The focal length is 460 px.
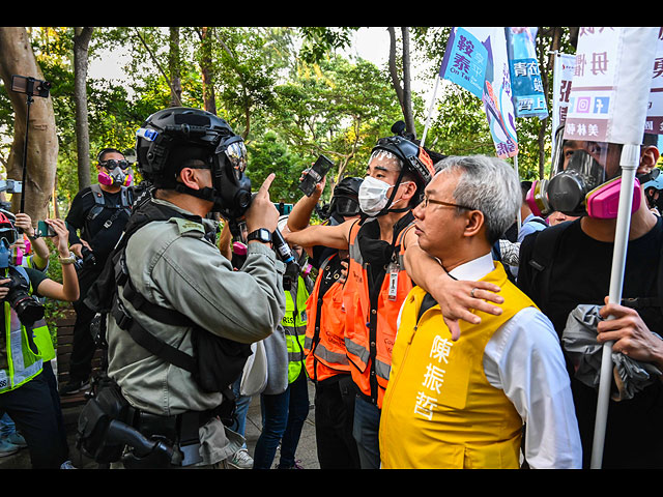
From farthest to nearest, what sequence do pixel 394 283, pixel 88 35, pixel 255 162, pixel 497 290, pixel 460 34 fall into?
pixel 255 162, pixel 88 35, pixel 460 34, pixel 394 283, pixel 497 290

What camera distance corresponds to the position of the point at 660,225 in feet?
6.12

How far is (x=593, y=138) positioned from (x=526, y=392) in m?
0.96

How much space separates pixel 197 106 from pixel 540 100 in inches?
513

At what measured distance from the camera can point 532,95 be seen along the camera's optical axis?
4715 millimetres

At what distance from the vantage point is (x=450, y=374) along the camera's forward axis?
1618mm

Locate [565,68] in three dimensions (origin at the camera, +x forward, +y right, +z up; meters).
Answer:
(2.89, 1.46, 1.12)

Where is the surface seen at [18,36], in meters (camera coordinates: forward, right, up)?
(7.64, -5.17, 3.50)

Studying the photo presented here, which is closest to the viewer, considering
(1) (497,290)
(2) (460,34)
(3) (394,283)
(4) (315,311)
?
(1) (497,290)

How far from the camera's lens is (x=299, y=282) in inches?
162

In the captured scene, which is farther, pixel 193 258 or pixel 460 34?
pixel 460 34

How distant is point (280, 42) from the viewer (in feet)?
93.4

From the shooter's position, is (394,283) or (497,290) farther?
(394,283)

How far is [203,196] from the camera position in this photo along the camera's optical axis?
207 centimetres

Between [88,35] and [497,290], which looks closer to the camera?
[497,290]

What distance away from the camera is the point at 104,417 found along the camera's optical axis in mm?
1891

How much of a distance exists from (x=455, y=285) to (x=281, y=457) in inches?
118

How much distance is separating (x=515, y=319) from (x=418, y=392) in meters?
0.46

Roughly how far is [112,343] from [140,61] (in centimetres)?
1538

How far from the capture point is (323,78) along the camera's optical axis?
27.1 m

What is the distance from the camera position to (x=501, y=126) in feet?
13.7

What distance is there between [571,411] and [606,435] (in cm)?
60

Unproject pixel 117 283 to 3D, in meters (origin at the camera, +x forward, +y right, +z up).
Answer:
(1.94, -0.89, -0.15)
